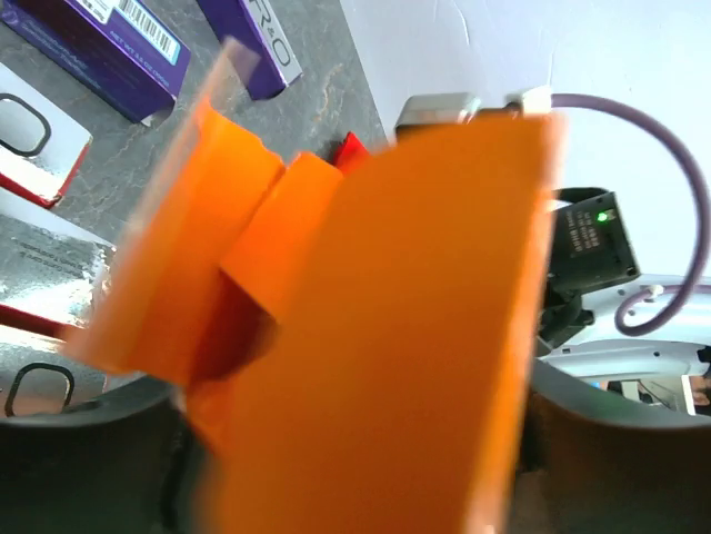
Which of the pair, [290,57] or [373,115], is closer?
[290,57]

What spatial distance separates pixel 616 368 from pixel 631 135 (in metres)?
0.41

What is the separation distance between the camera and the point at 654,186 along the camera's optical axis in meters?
0.69

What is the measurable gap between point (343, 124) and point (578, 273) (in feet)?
1.34

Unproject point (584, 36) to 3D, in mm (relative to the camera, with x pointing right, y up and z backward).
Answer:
(324, 338, -626)

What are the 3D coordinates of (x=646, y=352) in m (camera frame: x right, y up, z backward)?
(0.288, -0.084, -0.436)

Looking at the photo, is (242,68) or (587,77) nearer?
(242,68)

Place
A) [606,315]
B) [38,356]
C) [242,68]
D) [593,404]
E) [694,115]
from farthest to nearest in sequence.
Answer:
[694,115] → [242,68] → [606,315] → [38,356] → [593,404]

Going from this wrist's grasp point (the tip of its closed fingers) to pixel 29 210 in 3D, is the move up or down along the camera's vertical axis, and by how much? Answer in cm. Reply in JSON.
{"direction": "up", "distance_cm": 4.3}

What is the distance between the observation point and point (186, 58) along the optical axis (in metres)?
0.29

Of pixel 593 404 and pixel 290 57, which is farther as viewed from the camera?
pixel 290 57

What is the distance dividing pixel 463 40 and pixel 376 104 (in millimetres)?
169

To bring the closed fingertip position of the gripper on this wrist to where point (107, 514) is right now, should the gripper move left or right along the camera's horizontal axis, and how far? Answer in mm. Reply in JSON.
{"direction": "left", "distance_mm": 34}

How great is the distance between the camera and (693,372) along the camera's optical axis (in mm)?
423

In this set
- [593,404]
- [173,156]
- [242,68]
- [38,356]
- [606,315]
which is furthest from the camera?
[242,68]

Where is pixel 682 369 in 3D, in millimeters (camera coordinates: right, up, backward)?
(319, -100, -427)

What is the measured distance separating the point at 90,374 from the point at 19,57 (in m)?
0.18

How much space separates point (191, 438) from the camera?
3.16 inches

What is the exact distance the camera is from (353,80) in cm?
65.5

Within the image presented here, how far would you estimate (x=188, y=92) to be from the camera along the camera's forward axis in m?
0.34

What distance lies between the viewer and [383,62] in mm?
715

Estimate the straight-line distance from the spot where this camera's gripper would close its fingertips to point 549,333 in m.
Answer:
0.24

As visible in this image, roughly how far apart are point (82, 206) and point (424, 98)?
7.95 inches

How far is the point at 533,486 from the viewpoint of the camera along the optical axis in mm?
72

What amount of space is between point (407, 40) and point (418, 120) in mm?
553

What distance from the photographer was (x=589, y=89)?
0.65 meters

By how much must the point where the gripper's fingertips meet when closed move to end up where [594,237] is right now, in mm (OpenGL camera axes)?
(145, 38, -116)
